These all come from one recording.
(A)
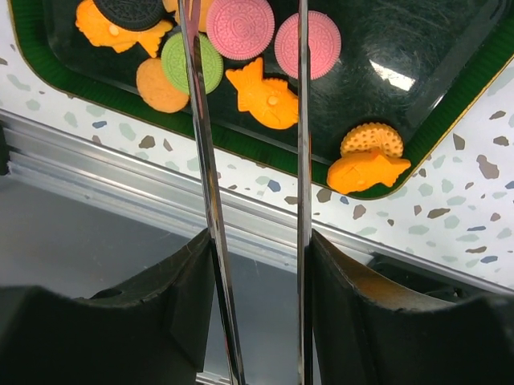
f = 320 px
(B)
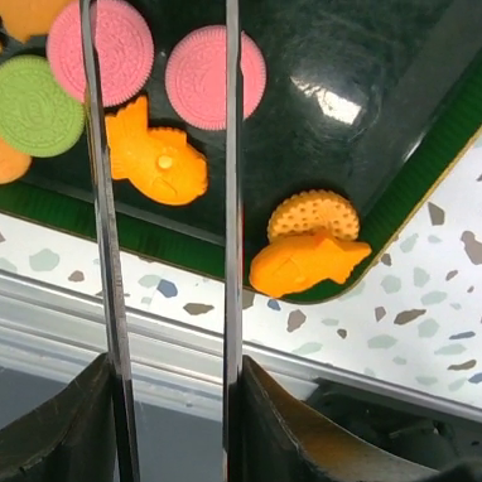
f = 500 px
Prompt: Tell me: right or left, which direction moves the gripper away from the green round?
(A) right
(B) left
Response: (A)

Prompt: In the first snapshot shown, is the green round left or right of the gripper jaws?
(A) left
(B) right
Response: (A)

